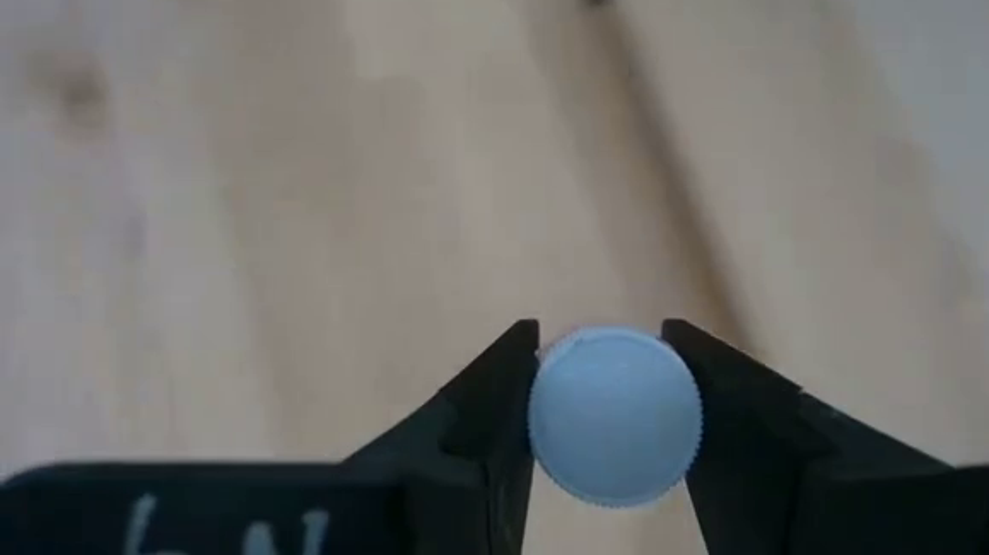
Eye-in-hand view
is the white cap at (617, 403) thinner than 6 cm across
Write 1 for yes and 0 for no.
1
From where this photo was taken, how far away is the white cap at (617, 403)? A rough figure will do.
8 cm
